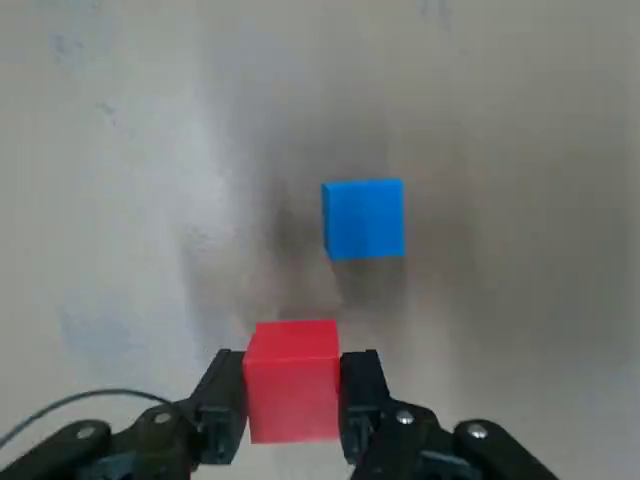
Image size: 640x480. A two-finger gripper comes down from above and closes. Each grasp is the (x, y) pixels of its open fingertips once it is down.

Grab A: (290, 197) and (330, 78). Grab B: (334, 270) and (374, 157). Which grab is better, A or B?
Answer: B

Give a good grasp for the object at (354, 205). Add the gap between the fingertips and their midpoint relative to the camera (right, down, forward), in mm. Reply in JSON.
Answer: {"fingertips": [[303, 219], [410, 213]], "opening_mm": 57, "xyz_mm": [18, -14, 203]}

